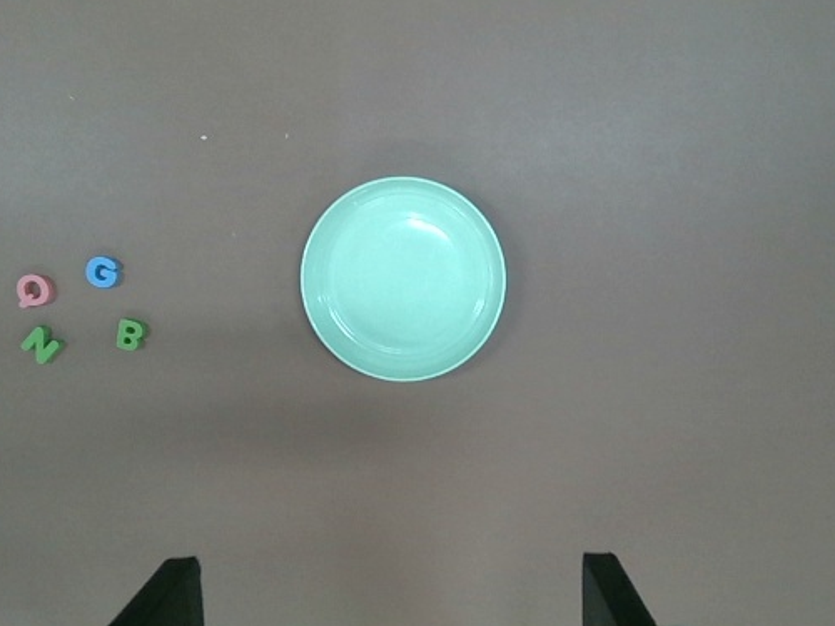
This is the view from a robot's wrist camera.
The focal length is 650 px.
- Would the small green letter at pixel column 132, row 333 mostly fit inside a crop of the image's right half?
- no
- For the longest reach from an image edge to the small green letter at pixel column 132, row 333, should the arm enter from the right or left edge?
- right
